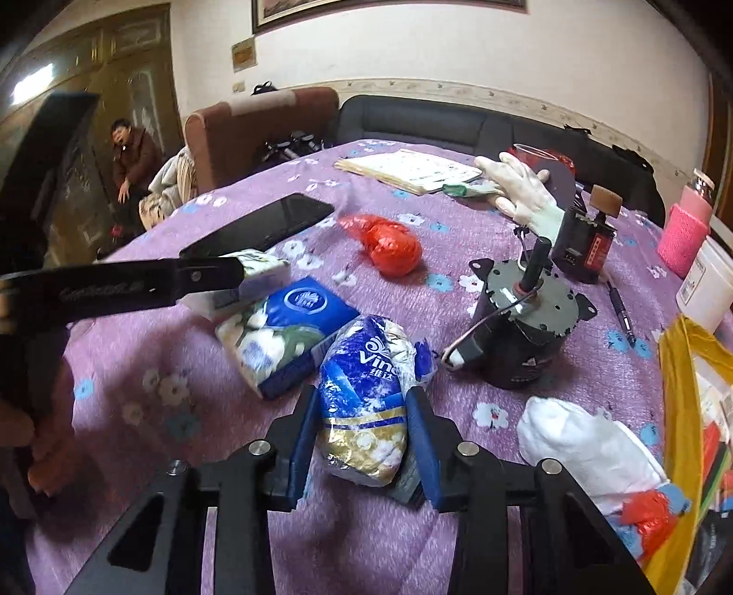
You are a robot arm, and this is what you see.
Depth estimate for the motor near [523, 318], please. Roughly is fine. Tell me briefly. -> Its depth is about 12 centimeters.
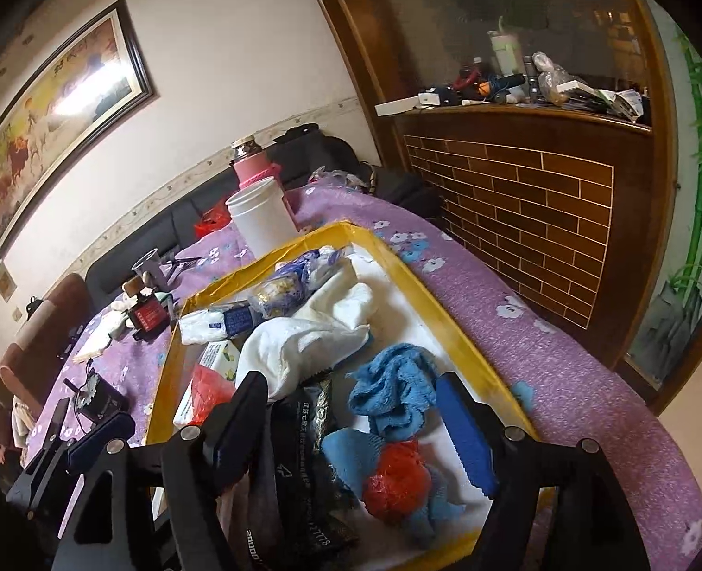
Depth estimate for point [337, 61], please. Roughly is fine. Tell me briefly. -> Its depth is about 142 centimeters.
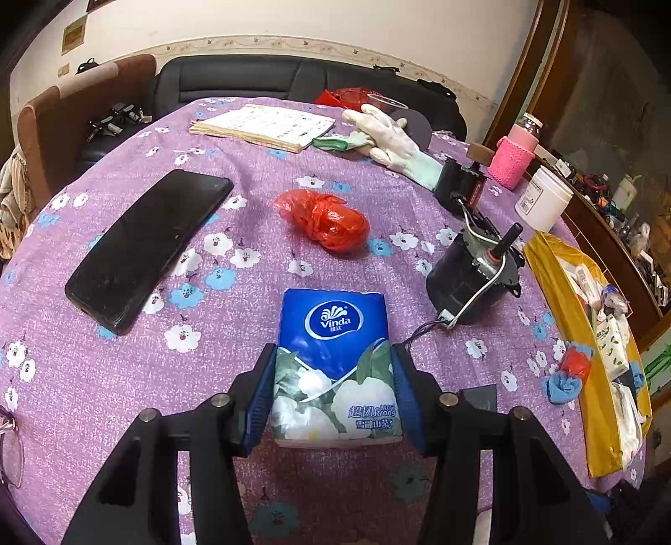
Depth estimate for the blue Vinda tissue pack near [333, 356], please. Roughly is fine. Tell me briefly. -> Its depth is about 11 centimeters.
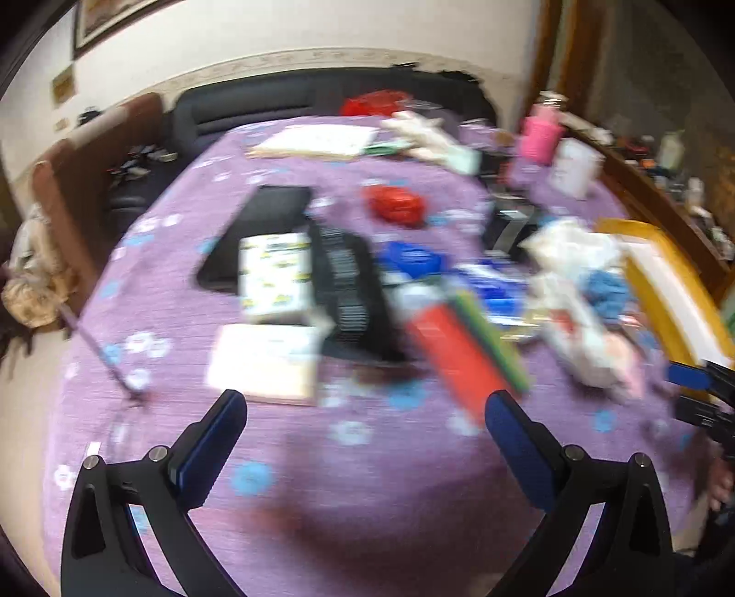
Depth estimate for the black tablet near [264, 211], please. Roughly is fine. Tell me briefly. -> Its depth is about 27 centimeters.
